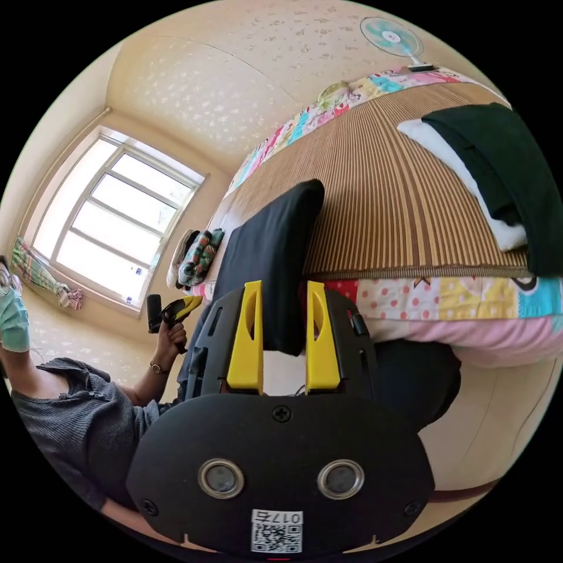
the spot at pixel (394, 182) distance from viewpoint (inches):
8.4
pixel of the mat:
(381, 193)
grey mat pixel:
grey mat not found
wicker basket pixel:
can't see any wicker basket
viewer distance to the spot at pixel (402, 294) (inches):
6.5
